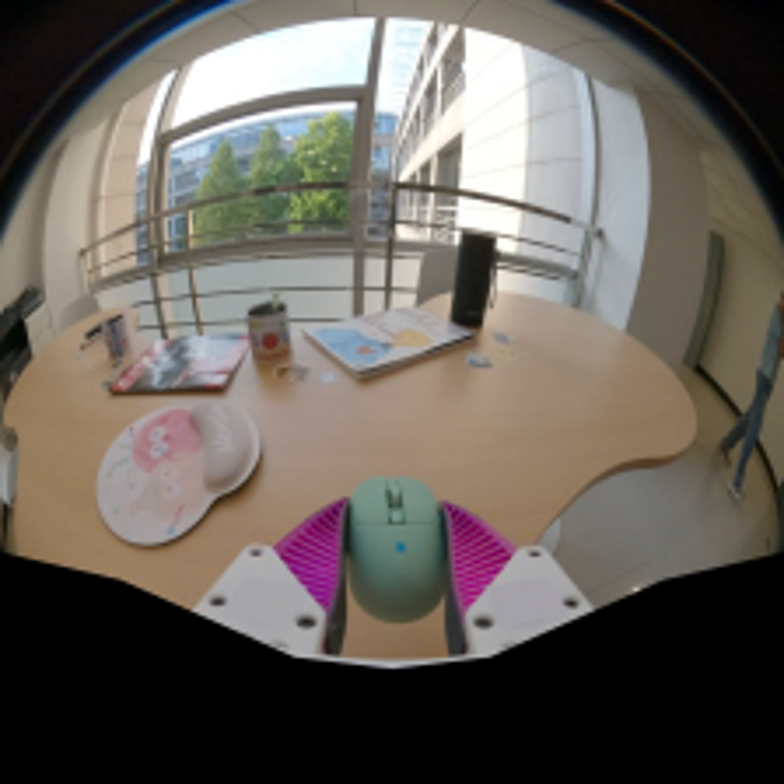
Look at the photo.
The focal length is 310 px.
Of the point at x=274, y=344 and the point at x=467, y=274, the point at x=467, y=274 is higher.
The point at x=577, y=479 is 0.0 cm above the table.
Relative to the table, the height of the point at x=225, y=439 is 2.1 cm.
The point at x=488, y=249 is 18.2 cm above the table.
